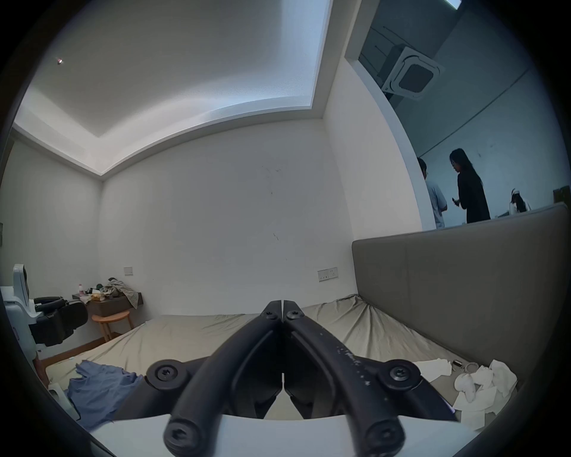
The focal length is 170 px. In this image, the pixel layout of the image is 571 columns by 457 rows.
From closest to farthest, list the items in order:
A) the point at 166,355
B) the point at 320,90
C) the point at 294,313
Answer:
the point at 294,313
the point at 166,355
the point at 320,90

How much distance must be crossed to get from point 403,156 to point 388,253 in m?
0.520

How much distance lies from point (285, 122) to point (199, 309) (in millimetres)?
2079

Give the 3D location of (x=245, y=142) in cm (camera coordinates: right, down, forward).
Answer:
(-40.7, -89.2, 156.2)

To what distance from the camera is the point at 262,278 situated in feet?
4.571

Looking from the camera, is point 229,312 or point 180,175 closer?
point 229,312

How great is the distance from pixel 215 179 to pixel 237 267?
2.804 feet

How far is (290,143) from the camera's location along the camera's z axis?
1554mm

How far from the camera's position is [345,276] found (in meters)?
1.392

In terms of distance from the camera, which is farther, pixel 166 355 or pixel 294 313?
pixel 166 355

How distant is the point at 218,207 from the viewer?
4.826ft

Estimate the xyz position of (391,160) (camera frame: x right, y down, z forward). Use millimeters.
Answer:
(569, -368, 748)

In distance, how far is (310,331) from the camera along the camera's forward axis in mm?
72

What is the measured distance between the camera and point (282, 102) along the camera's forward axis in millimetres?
1547

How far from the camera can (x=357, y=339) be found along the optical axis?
69.9 cm

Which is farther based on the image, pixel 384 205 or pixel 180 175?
pixel 180 175

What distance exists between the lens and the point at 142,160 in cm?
155.5

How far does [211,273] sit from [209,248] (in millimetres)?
229

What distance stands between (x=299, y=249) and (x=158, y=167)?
1843 millimetres

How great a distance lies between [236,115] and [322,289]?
187.6cm

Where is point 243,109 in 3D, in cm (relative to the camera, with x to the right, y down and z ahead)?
(-46.9, -132.4, 153.4)

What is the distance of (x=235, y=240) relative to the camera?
4.703ft

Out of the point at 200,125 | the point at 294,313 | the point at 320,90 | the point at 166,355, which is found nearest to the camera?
the point at 294,313
